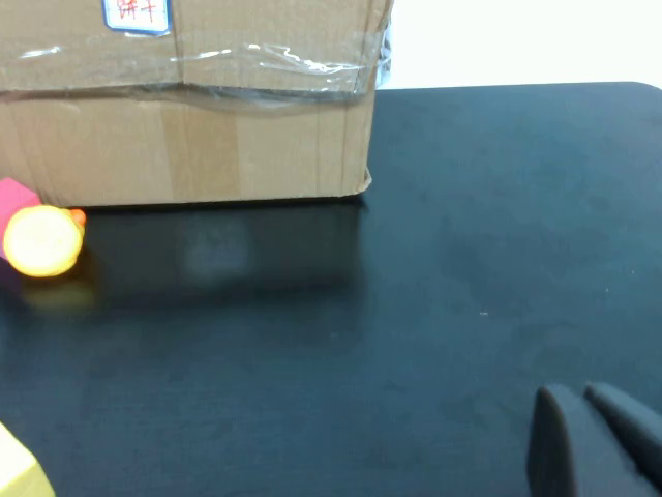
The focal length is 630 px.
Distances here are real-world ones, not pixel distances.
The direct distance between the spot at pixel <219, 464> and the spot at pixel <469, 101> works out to 45 cm.
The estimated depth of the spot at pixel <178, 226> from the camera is 47 cm.
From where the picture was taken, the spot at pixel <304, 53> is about 40 cm away.
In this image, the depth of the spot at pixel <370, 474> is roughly 33 cm.
